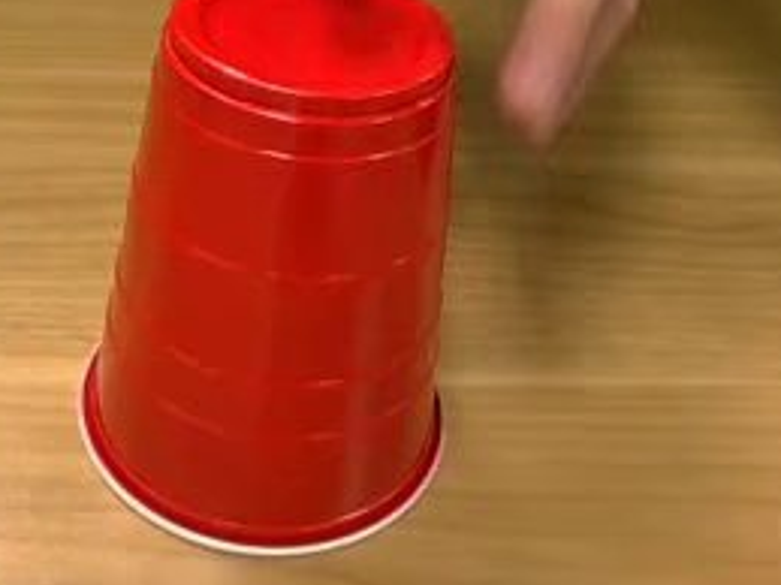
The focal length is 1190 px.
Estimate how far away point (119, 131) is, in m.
0.41
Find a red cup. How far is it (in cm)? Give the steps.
Location: (257, 399)
Edges: (121, 252), (440, 264)
Span in the image = √((440 − 121)² + (264 − 252)²) = 319 px
Real span ≈ 7.1 cm
Distance = focal length × real span / span in the image = 1190 × 7.1 / 319 = 26.5 cm
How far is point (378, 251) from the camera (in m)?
0.25
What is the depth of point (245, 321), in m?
0.25
